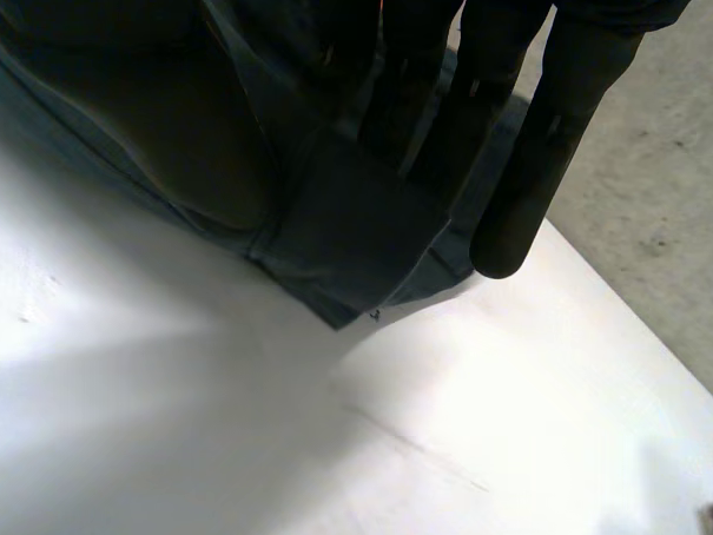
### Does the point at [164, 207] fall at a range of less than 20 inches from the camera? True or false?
True

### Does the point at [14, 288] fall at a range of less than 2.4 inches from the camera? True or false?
False

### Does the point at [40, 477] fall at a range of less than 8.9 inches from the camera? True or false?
True

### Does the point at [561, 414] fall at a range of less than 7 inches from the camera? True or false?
False

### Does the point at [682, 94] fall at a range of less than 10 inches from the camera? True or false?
False

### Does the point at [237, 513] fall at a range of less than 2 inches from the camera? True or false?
False

